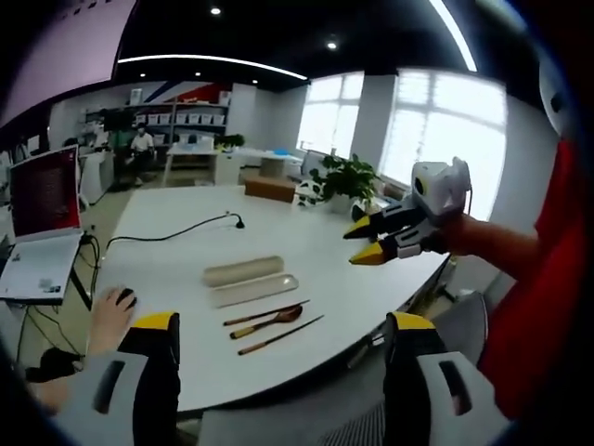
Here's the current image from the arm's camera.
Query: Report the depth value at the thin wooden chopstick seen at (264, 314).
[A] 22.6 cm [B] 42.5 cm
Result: B
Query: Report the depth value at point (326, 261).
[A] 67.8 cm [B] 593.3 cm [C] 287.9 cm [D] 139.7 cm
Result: A
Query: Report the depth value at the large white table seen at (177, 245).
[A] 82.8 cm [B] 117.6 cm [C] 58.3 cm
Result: C
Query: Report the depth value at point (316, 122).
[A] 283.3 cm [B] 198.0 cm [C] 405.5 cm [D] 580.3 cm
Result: C
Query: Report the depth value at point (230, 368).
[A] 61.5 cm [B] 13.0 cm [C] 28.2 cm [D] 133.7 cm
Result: C
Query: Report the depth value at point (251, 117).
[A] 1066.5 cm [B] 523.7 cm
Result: B
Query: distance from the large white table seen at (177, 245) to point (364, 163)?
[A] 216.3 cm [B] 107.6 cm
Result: B
